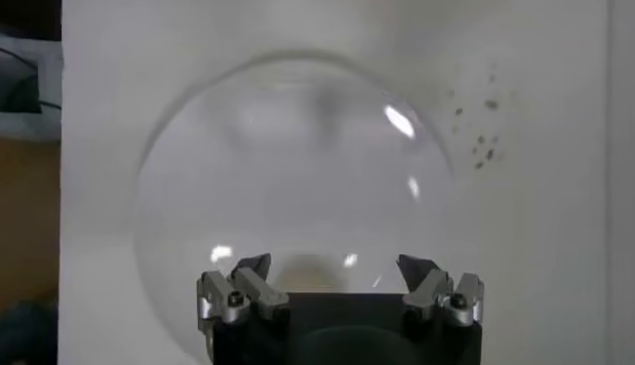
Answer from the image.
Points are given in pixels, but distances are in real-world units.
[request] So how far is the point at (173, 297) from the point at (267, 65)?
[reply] 248 mm
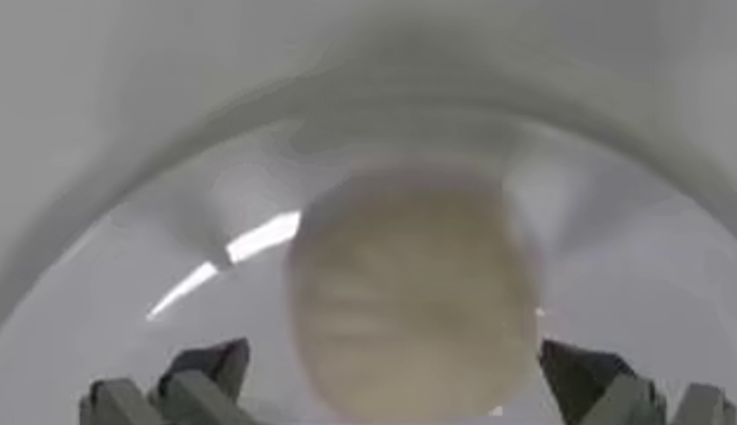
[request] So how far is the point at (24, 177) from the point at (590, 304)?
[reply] 207 mm
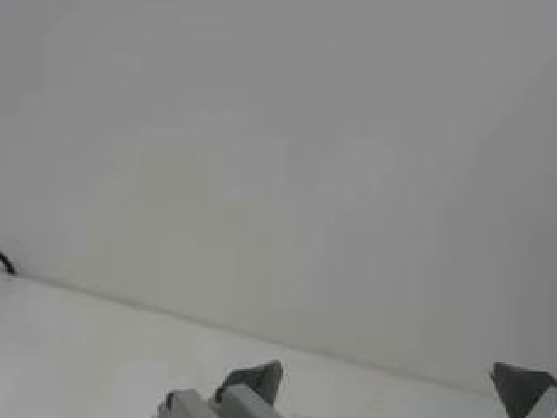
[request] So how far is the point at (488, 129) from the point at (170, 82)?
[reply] 326 mm
